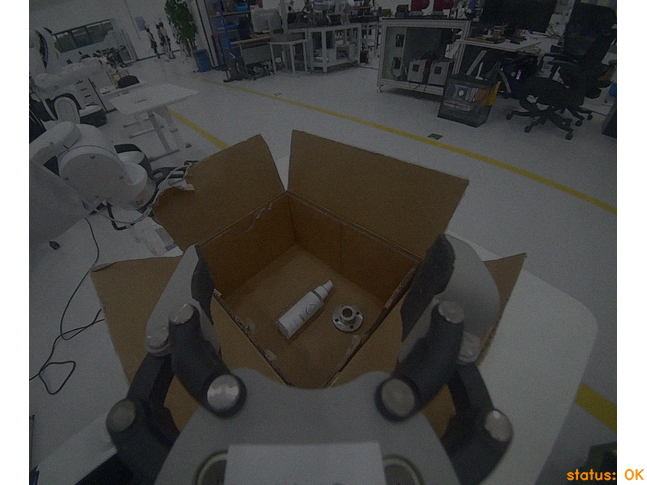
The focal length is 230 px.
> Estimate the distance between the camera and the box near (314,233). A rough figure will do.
50 centimetres, roughly.
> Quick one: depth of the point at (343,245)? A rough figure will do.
Approximately 45 centimetres.
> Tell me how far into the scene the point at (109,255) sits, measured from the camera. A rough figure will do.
The point at (109,255) sits about 144 centimetres away.
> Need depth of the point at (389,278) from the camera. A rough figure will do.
40 centimetres.
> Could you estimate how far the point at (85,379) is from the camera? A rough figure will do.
Depth: 92 centimetres.
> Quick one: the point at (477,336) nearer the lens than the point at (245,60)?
yes
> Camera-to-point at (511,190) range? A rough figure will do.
The point at (511,190) sits about 166 centimetres away.
